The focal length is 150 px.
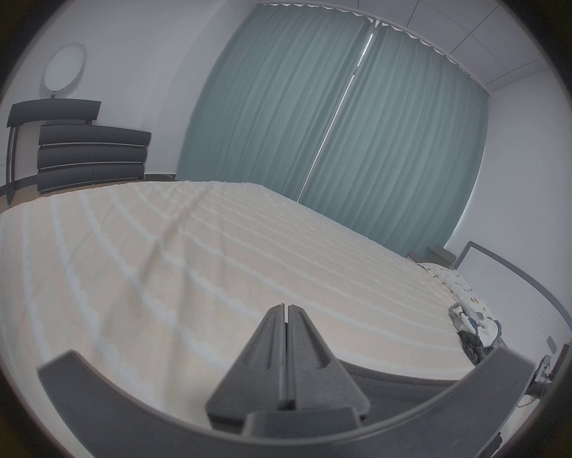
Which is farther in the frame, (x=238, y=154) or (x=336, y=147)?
(x=238, y=154)

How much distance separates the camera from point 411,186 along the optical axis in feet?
4.03

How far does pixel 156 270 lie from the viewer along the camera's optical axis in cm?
17.8

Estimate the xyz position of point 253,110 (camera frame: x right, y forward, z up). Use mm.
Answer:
(-342, 1361, 1242)

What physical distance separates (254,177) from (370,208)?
1218 mm

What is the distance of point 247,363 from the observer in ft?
0.16

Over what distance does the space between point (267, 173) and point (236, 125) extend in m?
0.66

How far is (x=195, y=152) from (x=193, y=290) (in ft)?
6.74

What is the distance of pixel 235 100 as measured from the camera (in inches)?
53.30

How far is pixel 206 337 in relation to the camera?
139 mm

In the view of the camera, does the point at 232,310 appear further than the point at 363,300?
No

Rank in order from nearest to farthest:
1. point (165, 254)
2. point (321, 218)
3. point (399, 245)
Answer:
point (165, 254), point (321, 218), point (399, 245)

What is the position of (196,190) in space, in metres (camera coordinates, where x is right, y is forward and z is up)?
(-0.332, 0.520, 0.143)

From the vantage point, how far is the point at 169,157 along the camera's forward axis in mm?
1634

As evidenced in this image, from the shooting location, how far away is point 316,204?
149.9cm

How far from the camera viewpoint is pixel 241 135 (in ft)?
4.83

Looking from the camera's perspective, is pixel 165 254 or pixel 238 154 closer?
pixel 165 254

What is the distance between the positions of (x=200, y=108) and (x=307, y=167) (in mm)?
1537

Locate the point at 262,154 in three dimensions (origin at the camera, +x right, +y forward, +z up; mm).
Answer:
(-241, 1490, 761)

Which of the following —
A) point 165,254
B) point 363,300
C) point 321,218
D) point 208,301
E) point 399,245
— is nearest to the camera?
point 208,301

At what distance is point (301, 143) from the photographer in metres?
1.38

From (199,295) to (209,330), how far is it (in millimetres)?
53

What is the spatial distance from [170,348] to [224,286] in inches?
4.61
